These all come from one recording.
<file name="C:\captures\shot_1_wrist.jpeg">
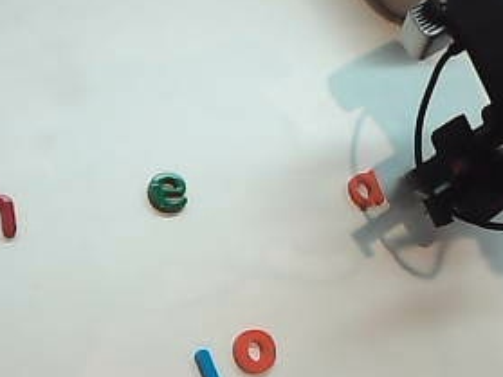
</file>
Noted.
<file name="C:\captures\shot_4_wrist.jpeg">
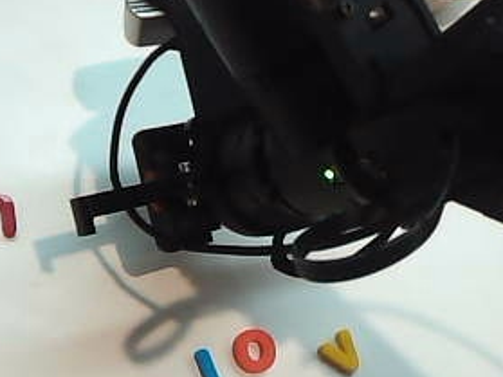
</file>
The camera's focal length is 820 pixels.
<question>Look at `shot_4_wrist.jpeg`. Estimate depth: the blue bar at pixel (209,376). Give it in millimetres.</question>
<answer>about 438 millimeters</answer>
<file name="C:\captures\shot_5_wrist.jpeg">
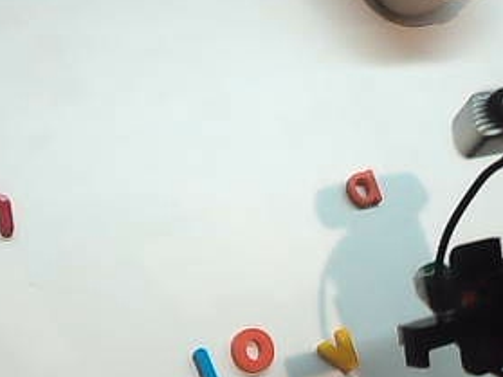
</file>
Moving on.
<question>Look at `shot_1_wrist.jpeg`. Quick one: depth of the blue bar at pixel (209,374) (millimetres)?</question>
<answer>about 438 millimeters</answer>
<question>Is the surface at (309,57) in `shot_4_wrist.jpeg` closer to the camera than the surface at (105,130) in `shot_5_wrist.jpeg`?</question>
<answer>yep</answer>
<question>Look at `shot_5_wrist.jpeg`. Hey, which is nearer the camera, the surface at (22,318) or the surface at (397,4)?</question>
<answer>the surface at (22,318)</answer>
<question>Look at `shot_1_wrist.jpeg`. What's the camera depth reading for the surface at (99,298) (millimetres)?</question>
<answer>about 441 millimeters</answer>
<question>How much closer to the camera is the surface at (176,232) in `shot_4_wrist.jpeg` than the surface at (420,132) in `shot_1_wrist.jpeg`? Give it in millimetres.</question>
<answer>135 millimeters</answer>
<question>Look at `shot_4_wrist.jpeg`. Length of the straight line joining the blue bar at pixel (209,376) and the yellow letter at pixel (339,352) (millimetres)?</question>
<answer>about 81 millimeters</answer>
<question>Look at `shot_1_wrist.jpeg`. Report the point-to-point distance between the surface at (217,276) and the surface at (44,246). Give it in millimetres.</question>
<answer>about 97 millimeters</answer>
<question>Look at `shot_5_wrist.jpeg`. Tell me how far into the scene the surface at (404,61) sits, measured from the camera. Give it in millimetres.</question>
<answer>about 587 millimeters</answer>
